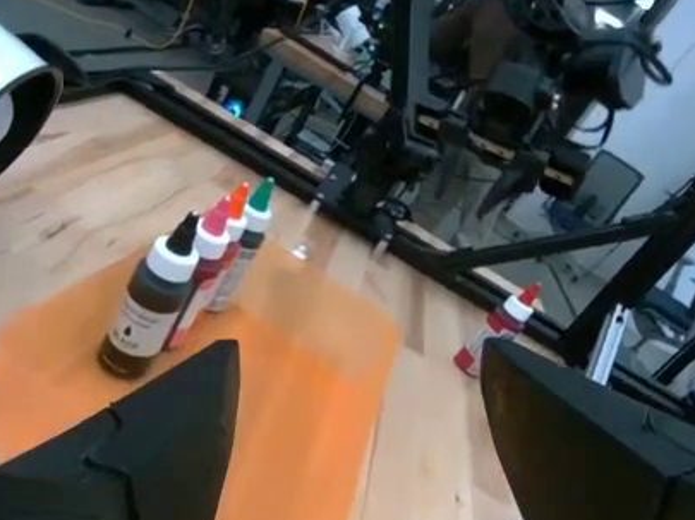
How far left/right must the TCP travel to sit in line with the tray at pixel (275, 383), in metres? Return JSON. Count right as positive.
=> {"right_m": -0.042}
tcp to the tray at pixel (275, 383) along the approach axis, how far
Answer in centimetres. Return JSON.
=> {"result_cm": 28.9}
